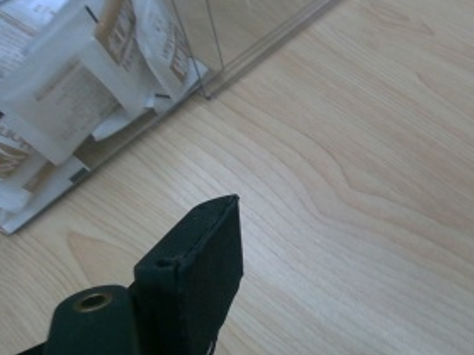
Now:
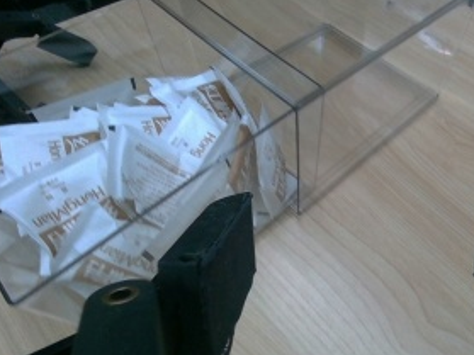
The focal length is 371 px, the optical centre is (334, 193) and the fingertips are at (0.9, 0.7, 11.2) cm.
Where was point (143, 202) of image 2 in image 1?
out of view
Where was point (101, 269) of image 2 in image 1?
out of view
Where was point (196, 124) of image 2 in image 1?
out of view
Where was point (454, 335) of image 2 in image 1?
[379, 197]
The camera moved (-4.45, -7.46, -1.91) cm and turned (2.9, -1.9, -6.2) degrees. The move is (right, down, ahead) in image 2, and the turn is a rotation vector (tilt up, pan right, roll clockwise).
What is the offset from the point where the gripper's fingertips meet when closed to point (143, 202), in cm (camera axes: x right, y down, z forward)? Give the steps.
Same point in image 1: out of view, so can't triangulate
Depth by eye ~ 20.4 cm
Right of the camera = (x - centre x) * depth / focal length = (143 - 334) * 20.4 / 371 = -10.5 cm
Down from the camera = (y - centre y) * depth / focal length = (202 - 193) * 20.4 / 371 = 0.5 cm
Offset = (right, down, depth) - fingertips = (-10.5, 0.5, 20.4) - (0.9, 0.7, 11.2) = (-11.4, -0.2, 9.2) cm
Between the fingers? no
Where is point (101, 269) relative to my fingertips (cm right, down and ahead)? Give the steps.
Same point in image 1: out of view, so can't triangulate
Depth by eye ~ 16.2 cm
Right of the camera = (x - centre x) * depth / focal length = (101 - 334) * 16.2 / 371 = -10.2 cm
Down from the camera = (y - centre y) * depth / focal length = (269 - 193) * 16.2 / 371 = 3.3 cm
Offset = (right, down, depth) - fingertips = (-10.2, 3.3, 16.2) - (0.9, 0.7, 11.2) = (-11.1, 2.6, 5.0) cm
Between the fingers? no
